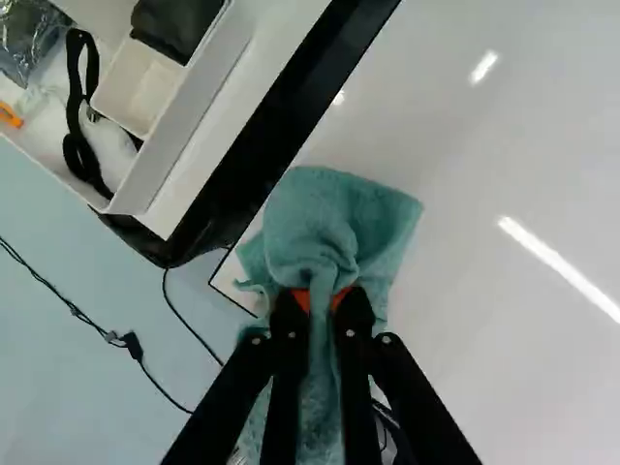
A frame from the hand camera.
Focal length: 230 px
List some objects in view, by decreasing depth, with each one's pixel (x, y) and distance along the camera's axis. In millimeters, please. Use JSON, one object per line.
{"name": "black cable", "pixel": [130, 341], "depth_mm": 1024}
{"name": "black strap", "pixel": [80, 159], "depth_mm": 257}
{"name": "white plastic box", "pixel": [160, 101], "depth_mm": 256}
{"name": "black cloth", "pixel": [174, 28], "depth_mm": 212}

